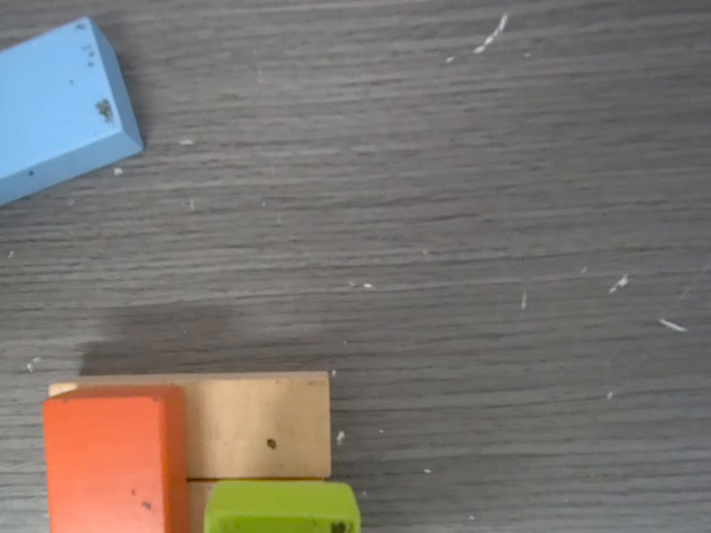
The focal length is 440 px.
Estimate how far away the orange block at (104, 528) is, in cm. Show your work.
Physical span ≈ 3.1 cm
Endpoints: (51, 531), (188, 524)
Apparent span = √((188 − 51)² + (531 − 524)²) = 137 px
Distance from the camera = focal length × physical span ÷ apparent span = 440 × 3.1 ÷ 137 = 10.0 cm
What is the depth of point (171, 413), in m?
0.104
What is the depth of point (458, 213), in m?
0.119
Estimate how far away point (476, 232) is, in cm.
11.9
